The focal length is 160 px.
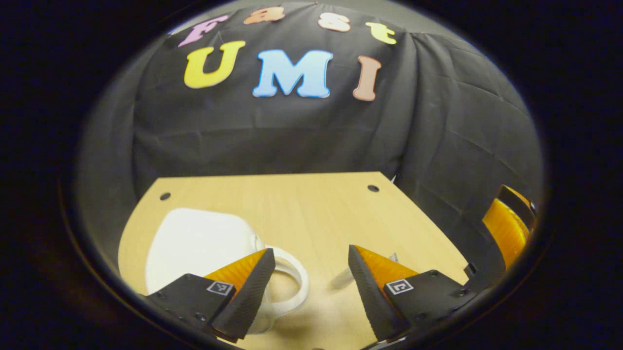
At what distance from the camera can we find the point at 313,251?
38.3 cm

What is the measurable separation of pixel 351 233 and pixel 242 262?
0.414 m

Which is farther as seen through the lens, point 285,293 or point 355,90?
point 355,90

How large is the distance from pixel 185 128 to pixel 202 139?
0.545 feet

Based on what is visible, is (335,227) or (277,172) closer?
(335,227)

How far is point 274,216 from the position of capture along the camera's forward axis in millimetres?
495

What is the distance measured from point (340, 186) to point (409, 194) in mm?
445

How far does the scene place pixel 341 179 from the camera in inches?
29.93

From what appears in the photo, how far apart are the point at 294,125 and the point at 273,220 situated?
1.876ft

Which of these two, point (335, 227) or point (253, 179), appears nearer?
point (335, 227)

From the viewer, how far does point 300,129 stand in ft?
2.639

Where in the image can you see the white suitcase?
[199,243]

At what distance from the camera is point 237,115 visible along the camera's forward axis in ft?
2.324

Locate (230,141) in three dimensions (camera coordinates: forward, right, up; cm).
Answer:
(76.1, -44.9, 23.5)

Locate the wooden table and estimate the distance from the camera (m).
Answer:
(302,204), 0.565 m

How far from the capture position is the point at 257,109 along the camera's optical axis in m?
0.712

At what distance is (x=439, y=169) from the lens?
64.3 cm

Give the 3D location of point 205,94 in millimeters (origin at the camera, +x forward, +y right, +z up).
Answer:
(597, -593, 539)

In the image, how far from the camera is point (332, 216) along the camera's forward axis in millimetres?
522
